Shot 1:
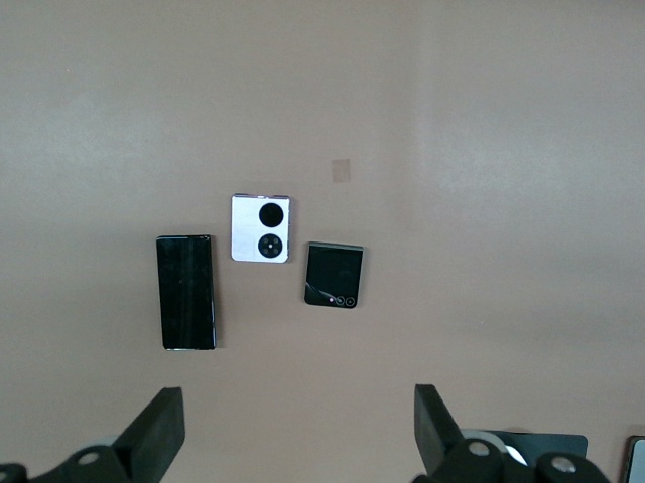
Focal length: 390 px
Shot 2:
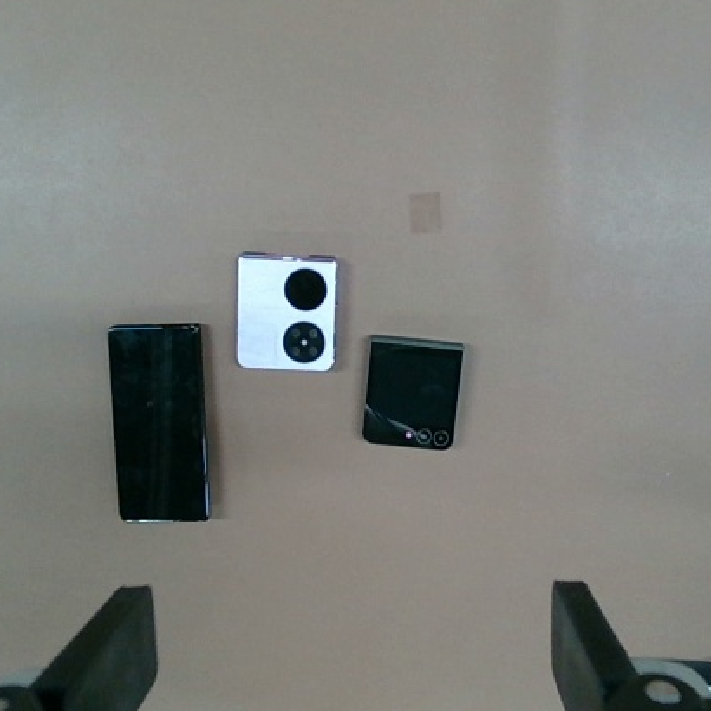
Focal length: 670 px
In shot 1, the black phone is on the left.
